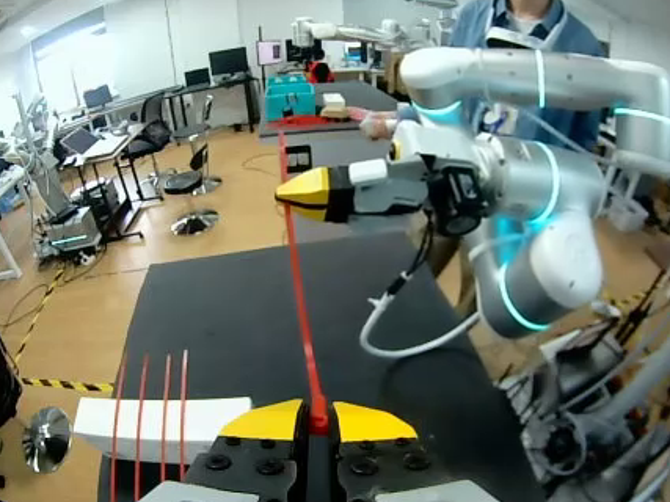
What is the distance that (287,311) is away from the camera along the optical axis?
0.664 meters

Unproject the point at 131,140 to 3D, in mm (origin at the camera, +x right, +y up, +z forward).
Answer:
(-1512, 842, 2049)

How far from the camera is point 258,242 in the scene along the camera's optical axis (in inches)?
91.29

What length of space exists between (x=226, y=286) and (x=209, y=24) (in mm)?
4826

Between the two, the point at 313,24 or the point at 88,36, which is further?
the point at 88,36

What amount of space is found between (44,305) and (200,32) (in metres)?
4.197

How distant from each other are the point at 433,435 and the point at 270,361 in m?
0.310

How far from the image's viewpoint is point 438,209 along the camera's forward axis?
0.313 metres

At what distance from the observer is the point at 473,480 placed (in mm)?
374

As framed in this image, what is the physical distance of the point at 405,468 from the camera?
0.060 meters

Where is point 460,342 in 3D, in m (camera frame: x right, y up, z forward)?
(0.240, -0.173, 0.585)

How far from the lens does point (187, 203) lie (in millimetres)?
2731

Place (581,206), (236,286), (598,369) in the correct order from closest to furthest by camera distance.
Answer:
(581,206) < (236,286) < (598,369)

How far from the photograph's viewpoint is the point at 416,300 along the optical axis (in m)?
0.676

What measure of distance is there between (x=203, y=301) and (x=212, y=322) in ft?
0.228

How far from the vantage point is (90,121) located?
3719 mm
